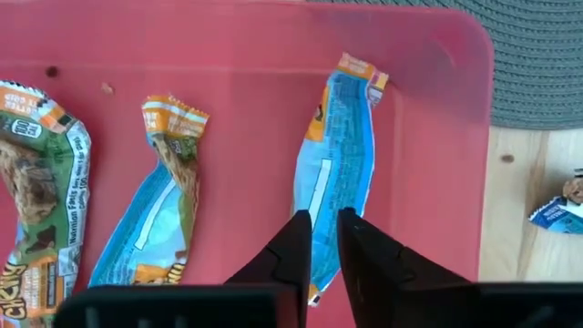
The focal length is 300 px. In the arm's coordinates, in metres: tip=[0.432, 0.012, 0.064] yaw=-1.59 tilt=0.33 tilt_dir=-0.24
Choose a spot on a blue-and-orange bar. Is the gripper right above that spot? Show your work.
Blue-and-orange bar: pixel (332, 156)
Spot straight below the gripper: (309, 204)
Gap right in the picture ≈ 0.011 m
Gap up in the picture ≈ 0.023 m
Picture right, in the arm's axes = (cos(yaw), sin(yaw)) = (cos(-1.59), sin(-1.59)) = (-0.019, -1.000)
Picture up, in the arm's axes = (-sin(yaw), cos(yaw)) = (1.000, -0.019)
Move = gap right * picture right + gap up * picture up = 0.011 * (-0.019, -1.000) + 0.023 * (1.000, -0.019) = (0.023, -0.011) m
Target = tip + move = (0.432, 0.012) + (0.023, -0.011) = (0.455, 0.001) m
Length of the move = sqrt(0.023^2 + (-0.011)^2) = 0.025 m
Lined up (within 0.02 m)? 0.025 >= 0.02, so no
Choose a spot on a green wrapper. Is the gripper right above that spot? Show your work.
Green wrapper: pixel (33, 197)
Spot straight below the gripper: (309, 204)
Gap right in the picture ≈ -0.132 m
Gap up in the picture ≈ 0.004 m
Picture right, in the arm's axes = (cos(yaw), sin(yaw)) = (cos(-1.59), sin(-1.59)) = (-0.019, -1.000)
Picture up, in the arm's axes = (-sin(yaw), cos(yaw)) = (1.000, -0.019)
Move = gap right * picture right + gap up * picture up = -0.132 * (-0.019, -1.000) + 0.004 * (1.000, -0.019) = (0.007, 0.132) m
Target = tip + move = (0.432, 0.012) + (0.007, 0.132) = (0.439, 0.144) m
Length of the move = sqrt(0.007^2 + 0.132^2) = 0.132 m
Lined up (within 0.02 m)? 0.132 >= 0.02, so no
